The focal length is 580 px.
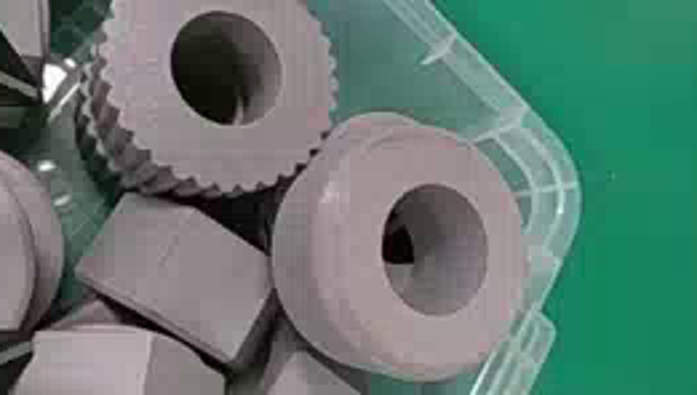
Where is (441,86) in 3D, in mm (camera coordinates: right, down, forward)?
(42, -51, 276)

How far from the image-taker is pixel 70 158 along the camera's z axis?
0.30 metres

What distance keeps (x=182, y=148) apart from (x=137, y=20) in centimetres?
5.5

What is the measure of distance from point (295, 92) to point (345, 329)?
11.0 centimetres

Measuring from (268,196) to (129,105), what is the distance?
0.284 ft

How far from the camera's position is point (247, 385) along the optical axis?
0.27 m

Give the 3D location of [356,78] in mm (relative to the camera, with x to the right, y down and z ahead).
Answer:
(3, -60, 299)

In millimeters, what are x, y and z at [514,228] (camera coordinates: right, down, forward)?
(67, 13, 245)

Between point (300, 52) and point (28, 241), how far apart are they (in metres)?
0.14

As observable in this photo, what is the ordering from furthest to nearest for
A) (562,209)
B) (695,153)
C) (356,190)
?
1. (695,153)
2. (562,209)
3. (356,190)

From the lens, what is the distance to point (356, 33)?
27.4 cm

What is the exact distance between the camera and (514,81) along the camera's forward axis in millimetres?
483

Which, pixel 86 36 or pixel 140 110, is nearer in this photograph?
pixel 140 110

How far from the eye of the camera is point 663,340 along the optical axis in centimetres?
51.8

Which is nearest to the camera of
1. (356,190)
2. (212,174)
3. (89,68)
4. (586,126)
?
(356,190)

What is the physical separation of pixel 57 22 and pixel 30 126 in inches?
2.41

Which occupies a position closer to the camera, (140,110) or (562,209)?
(140,110)

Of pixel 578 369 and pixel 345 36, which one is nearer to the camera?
pixel 345 36

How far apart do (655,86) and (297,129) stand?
0.43 m

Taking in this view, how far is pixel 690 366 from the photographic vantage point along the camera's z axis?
528 mm

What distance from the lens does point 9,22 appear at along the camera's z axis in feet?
0.74

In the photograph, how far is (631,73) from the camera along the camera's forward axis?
0.55 metres

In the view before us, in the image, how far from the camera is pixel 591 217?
1.634 ft
